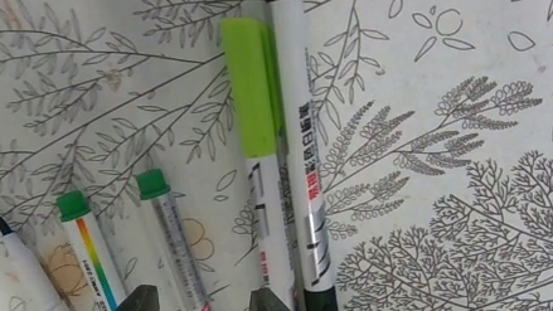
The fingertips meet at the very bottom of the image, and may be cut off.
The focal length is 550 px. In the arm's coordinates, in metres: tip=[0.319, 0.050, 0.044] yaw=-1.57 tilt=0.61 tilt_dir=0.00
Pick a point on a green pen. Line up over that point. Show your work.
Green pen: at (247, 37)
Spot straight below the gripper: (204, 254)
Gap right in the picture ≈ 0.013 m
Gap up in the picture ≈ 0.071 m
Picture right, in the arm's axes = (cos(yaw), sin(yaw)) = (cos(-1.57), sin(-1.57)) = (0.001, -1.000)
Picture up, in the arm's axes = (-sin(yaw), cos(yaw)) = (1.000, 0.001)
Move = gap right * picture right + gap up * picture up = 0.013 * (0.001, -1.000) + 0.071 * (1.000, 0.001) = (0.071, -0.013) m
Target = tip + move = (0.319, 0.050) + (0.071, -0.013) = (0.390, 0.037) m
Distance to move = sqrt(0.071^2 + (-0.013)^2) = 0.072 m
Lined up already (within 0.02 m)? 0.072 >= 0.02, so no
